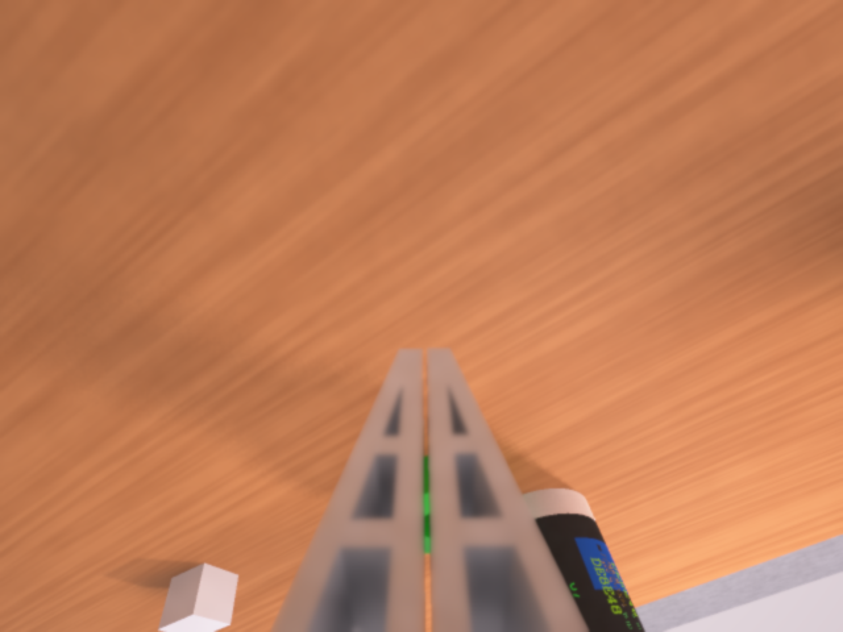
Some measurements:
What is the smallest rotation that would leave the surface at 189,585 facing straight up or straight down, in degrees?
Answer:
90
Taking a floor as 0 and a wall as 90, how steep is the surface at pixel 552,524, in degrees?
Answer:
90
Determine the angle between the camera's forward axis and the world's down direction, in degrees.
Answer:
40
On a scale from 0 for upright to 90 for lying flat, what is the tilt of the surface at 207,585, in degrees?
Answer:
1
